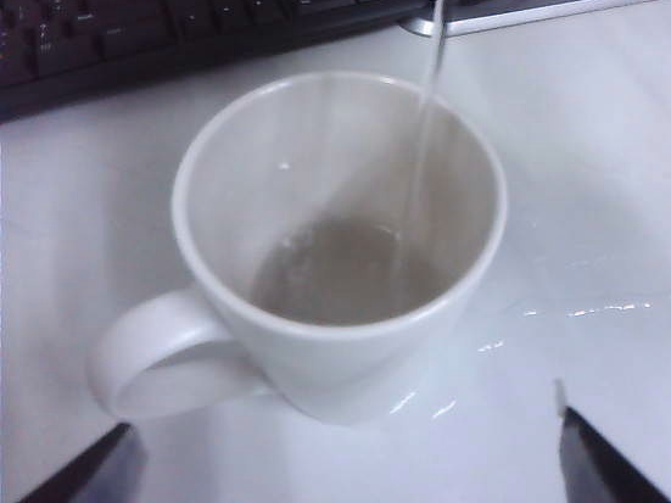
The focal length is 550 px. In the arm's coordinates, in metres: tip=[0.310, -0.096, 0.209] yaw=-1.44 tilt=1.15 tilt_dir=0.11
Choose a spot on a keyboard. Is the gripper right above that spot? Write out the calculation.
Keyboard: at (147, 0)
Where the gripper would land: below the image
Gap right in the image ≈ -0.135 m
Gap up in the image ≈ 0.262 m
Image right, in the arm's axes = (cos(yaw), sin(yaw)) = (cos(-1.44), sin(-1.44)) = (0.130, -0.991)
Image up, in the arm's axes = (-sin(yaw), cos(yaw)) = (0.991, 0.130)
Move = gap right × image right + gap up × image up = -0.135 × (0.130, -0.991) + 0.262 × (0.991, 0.130) = (0.242, 0.168) m
Goal = tip + move = (0.310, -0.096) + (0.242, 0.168) = (0.552, 0.072) m
Distance to move = √(0.242² + 0.168²) = 0.295 m
Lined up (within 0.02 m)? 0.295 ≥ 0.02, so no
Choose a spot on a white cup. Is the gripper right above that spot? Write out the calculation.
White cup: at (320, 144)
Where the gripper would land: below the image
Gap right in the image ≈ -0.015 m
Gap up in the image ≈ 0.099 m
Image right, in the arm's axes = (cos(yaw), sin(yaw)) = (cos(-1.44), sin(-1.44)) = (0.130, -0.991)
Image up, in the arm's axes = (-sin(yaw), cos(yaw)) = (0.991, 0.130)
Move = gap right × image right + gap up × image up = -0.015 × (0.130, -0.991) + 0.099 × (0.991, 0.130) = (0.096, 0.028) m
Goal = tip + move = (0.310, -0.096) + (0.096, 0.028) = (0.406, -0.068) m
Distance to move = √(0.096² + 0.028²) = 0.100 m
Lined up (within 0.02 m)? 0.100 ≥ 0.02, so no
